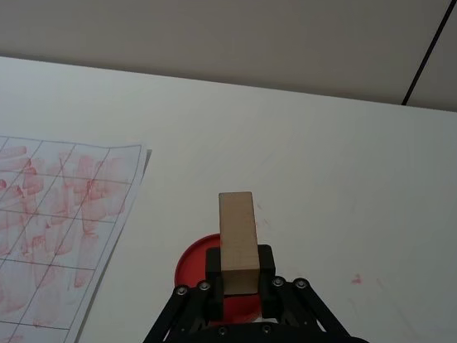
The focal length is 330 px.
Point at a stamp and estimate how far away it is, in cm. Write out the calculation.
Position in the image: (238, 240)
Edge pixels: (235, 192), (242, 294)
Size in pixels = sqrt((242 - 235)**2 + (294 - 192)**2) = 102 px
Actual size ~ 5.2 cm
Depth = focal length * actual size / size in pixels = 330 * 5.2 / 102 = 16.8 cm
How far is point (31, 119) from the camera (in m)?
0.32
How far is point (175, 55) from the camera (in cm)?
35.7
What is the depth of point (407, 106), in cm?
35.0
